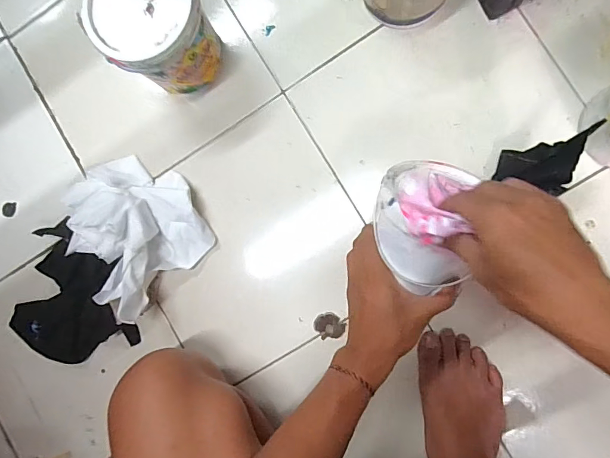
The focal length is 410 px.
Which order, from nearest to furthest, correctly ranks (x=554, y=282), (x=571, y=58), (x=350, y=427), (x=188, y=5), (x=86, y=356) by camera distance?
(x=554, y=282)
(x=350, y=427)
(x=188, y=5)
(x=571, y=58)
(x=86, y=356)

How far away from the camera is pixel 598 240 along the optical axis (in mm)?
496

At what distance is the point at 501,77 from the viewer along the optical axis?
0.516m

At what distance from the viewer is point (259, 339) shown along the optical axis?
21.63 inches

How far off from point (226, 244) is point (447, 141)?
31.8 centimetres

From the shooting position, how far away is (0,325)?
600 mm

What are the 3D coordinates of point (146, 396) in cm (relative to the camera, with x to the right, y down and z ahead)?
(-16.0, 16.9, 41.1)

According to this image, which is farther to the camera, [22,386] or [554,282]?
[22,386]

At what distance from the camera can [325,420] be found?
1.184 feet

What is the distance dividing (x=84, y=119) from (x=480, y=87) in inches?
21.48

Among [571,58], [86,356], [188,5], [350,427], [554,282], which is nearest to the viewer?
[554,282]

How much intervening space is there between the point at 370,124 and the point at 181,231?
0.286 m

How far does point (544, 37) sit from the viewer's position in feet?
1.675

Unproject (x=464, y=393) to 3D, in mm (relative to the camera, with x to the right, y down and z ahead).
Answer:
(188, 194, 482)

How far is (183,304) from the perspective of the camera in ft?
1.837

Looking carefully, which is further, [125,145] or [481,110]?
[125,145]

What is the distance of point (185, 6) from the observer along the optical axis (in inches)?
17.04

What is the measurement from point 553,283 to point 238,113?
43.5 cm

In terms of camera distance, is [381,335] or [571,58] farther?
[571,58]

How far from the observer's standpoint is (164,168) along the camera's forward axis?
0.571 m

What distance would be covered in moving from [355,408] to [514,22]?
0.492m

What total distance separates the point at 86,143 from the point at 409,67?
1.513ft

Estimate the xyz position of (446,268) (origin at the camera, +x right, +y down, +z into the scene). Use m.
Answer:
(0.133, 0.037, 0.383)
